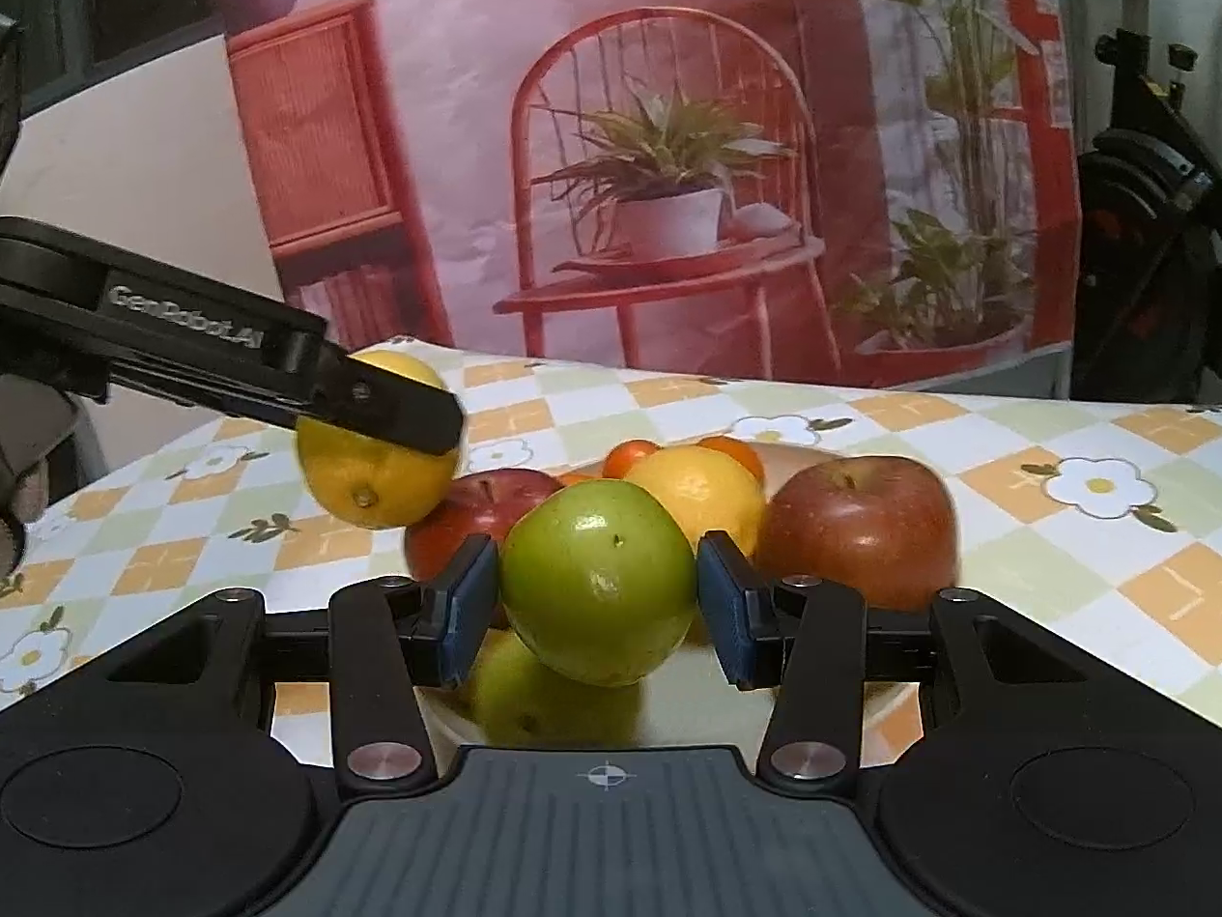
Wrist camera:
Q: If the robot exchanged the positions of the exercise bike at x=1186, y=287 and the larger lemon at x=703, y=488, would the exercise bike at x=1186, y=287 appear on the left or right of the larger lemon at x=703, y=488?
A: left
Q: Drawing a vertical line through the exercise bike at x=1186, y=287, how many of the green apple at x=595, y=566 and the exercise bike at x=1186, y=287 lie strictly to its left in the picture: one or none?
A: one
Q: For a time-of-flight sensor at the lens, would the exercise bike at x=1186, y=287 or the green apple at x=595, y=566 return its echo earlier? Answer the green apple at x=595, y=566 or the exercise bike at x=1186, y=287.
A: the green apple
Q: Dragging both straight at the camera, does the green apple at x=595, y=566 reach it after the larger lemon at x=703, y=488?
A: no
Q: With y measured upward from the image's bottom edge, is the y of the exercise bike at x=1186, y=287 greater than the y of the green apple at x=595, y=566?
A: yes
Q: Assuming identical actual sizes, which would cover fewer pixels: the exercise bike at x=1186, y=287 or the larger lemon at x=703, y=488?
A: the exercise bike
